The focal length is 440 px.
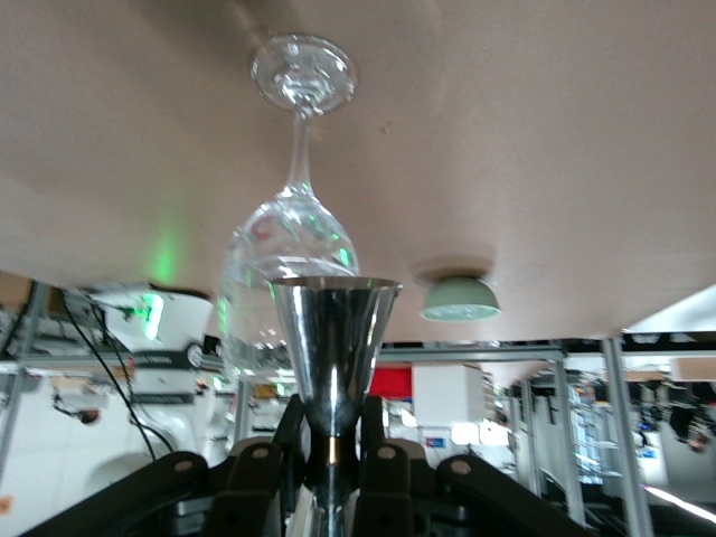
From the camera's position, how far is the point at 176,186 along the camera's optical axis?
0.43 m

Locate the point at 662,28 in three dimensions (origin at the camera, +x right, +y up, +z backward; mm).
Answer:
(174, 142, -249)

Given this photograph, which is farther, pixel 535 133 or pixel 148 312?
pixel 148 312

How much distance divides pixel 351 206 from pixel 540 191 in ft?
0.65

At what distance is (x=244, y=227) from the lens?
23.2cm

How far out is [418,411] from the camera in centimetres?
215.5

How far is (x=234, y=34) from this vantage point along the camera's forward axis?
255mm

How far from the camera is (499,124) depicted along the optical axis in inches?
13.22

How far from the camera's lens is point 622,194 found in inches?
17.35

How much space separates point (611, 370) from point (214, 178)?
1259 millimetres

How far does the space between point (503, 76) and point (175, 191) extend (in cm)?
33.2

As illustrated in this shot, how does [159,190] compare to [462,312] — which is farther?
[462,312]

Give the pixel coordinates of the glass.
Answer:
[288,241]

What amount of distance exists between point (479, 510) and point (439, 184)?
1.184ft

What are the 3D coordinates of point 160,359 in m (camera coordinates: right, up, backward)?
(-0.366, -0.157, -0.787)

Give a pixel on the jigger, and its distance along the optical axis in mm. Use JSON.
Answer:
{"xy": [337, 335], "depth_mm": 119}

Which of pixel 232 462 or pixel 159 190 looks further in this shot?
pixel 159 190

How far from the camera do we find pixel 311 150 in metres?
0.37

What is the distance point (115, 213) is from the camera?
0.49 m
